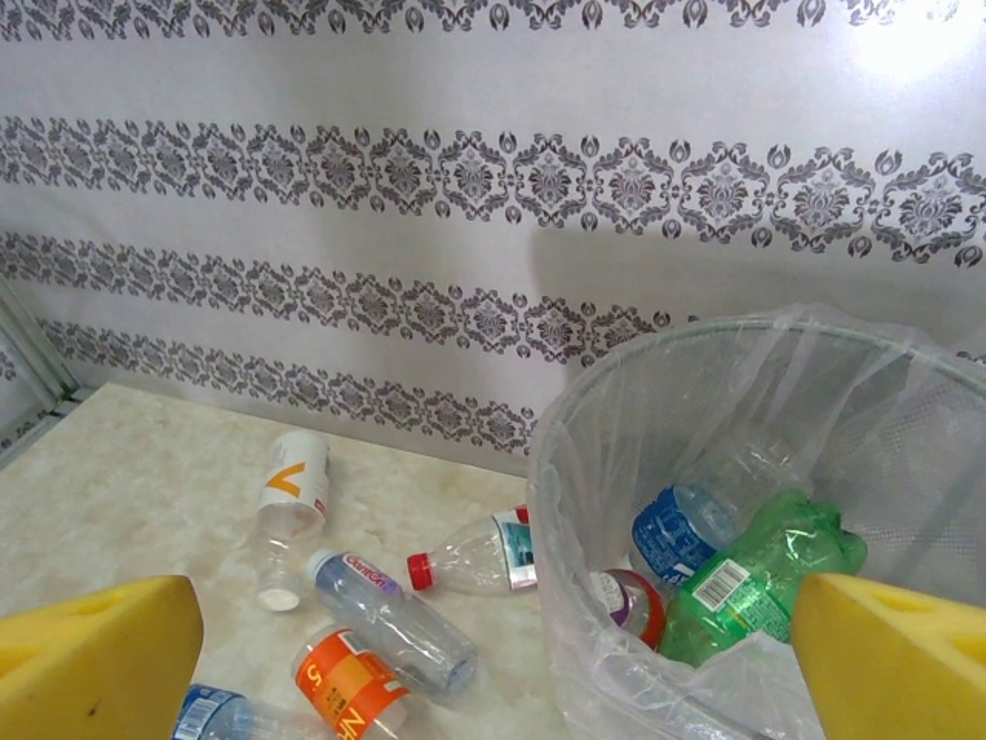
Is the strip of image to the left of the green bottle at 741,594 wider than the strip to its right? Yes
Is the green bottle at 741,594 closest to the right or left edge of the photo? Right
